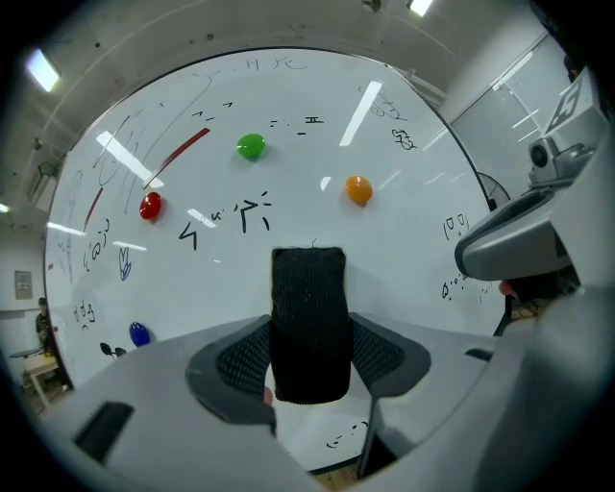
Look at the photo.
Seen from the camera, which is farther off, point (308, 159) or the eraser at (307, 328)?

point (308, 159)

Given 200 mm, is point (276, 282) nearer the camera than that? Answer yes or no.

yes

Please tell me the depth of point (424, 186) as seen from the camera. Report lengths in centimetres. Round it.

17 cm

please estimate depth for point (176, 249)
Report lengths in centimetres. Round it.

11 cm

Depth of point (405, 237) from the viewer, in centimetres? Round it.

15 cm

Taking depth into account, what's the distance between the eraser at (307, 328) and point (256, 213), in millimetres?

101 mm

